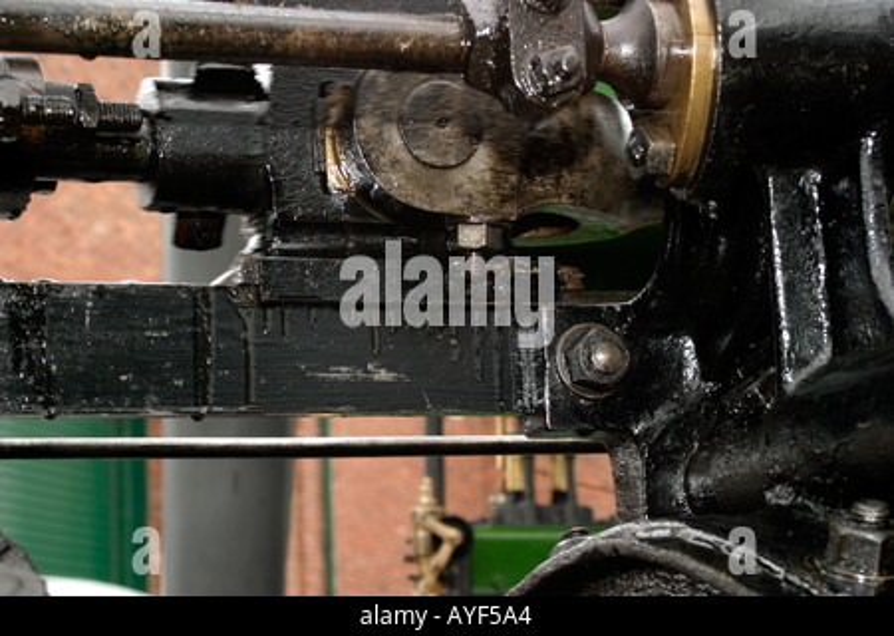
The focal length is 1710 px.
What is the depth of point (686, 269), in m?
1.174
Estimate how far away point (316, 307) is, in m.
1.150
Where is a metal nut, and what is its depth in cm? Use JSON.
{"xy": [593, 360], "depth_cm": 116.0}
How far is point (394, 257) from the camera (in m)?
1.159
